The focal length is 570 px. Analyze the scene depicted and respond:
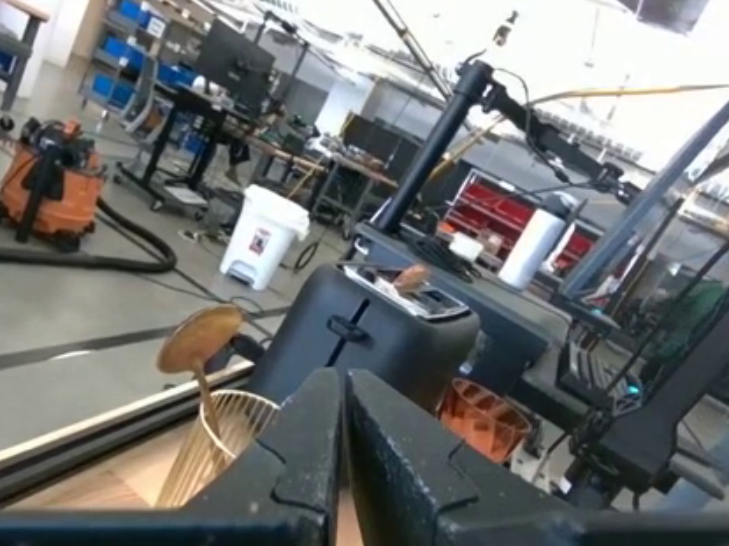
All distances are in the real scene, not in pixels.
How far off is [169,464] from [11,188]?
8.903 ft

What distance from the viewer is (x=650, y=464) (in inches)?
25.59

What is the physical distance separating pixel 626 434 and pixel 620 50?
4.028m

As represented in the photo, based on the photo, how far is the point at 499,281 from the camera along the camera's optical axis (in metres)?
1.387

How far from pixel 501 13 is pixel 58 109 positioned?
11.090ft

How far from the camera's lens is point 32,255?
239.2 centimetres

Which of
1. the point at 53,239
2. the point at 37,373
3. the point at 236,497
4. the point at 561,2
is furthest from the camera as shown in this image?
the point at 561,2

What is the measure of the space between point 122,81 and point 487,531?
16.046 ft

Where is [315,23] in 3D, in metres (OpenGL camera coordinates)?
(-0.417, 2.034, -4.698)

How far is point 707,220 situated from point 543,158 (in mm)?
3309

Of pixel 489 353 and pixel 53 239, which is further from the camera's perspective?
pixel 53 239

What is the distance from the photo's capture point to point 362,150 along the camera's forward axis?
4729 millimetres

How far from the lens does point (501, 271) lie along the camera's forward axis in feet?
5.087

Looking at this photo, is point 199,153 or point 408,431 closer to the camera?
point 408,431

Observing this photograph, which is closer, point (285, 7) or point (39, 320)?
point (39, 320)

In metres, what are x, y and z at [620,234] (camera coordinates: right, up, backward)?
(0.407, 0.061, -0.975)

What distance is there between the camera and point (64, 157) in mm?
2545

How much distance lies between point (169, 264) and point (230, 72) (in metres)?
1.451

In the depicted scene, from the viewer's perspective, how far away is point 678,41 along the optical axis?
3.827 metres

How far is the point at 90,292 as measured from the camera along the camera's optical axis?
2398 millimetres

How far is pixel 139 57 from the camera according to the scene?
426.8cm

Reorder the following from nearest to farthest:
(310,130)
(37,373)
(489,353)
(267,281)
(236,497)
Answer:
(236,497) < (489,353) < (37,373) < (267,281) < (310,130)

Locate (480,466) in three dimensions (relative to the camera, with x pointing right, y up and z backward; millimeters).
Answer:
(14, -23, -69)
